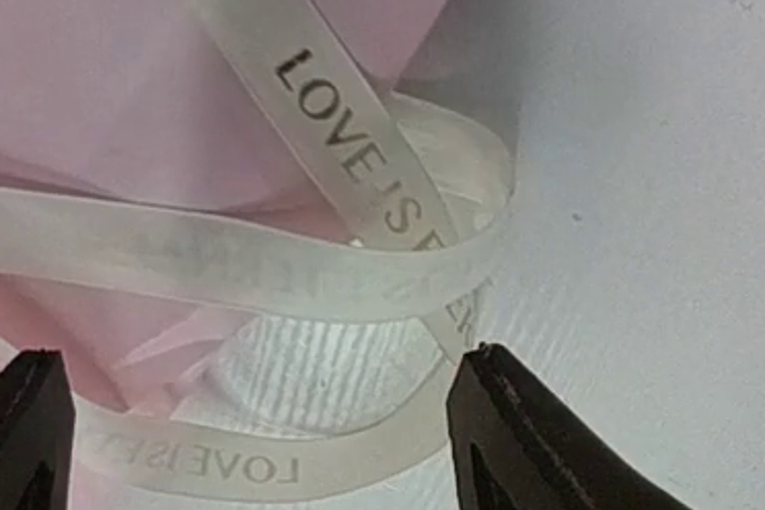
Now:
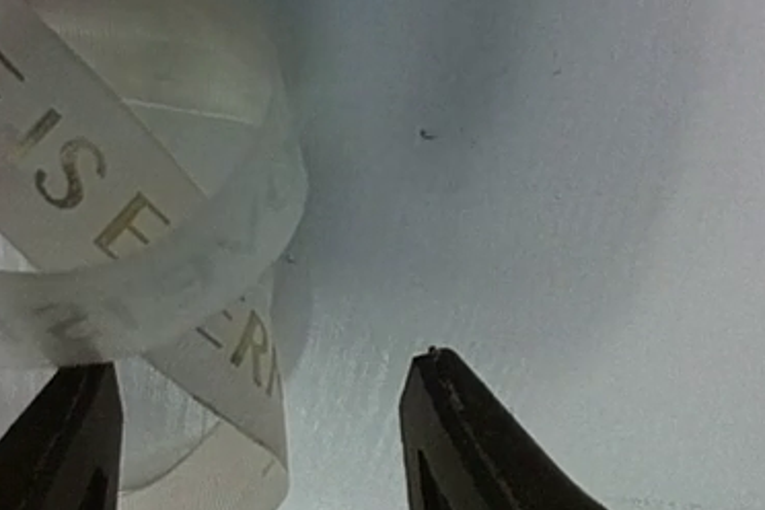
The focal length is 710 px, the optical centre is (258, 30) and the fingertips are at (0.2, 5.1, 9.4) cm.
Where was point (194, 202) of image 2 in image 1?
[456, 240]
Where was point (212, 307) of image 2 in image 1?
[456, 296]
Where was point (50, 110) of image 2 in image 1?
[397, 181]
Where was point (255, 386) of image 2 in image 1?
[464, 347]
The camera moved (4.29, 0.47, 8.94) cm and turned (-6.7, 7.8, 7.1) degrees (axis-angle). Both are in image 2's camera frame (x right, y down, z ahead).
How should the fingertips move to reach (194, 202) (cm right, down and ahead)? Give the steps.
Same point in image 1: (456, 240)
Lens distortion: too large to triangulate
Depth ≈ 9.2 cm
Right of the camera = (x - centre x) · depth / focal length = (194 - 258) · 9.2 / 710 = -0.8 cm
Down from the camera = (y - centre y) · depth / focal length = (202 - 30) · 9.2 / 710 = 2.2 cm
Offset = (right, down, depth) - fingertips = (-0.8, 2.2, 9.2) - (0.2, 5.1, 9.4) = (-1.0, -2.9, -0.2) cm
Between the fingers? no
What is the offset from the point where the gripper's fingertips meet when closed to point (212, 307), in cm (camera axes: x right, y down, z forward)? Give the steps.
Same point in image 1: (456, 296)
Lens distortion: too large to triangulate
Depth ≈ 9.2 cm
Right of the camera ≈ -0.6 cm
Down from the camera ≈ 3.8 cm
Offset = (right, down, depth) - fingertips = (-0.6, 3.8, 9.2) - (0.2, 5.1, 9.4) = (-0.8, -1.3, -0.2) cm
Between the fingers? maybe
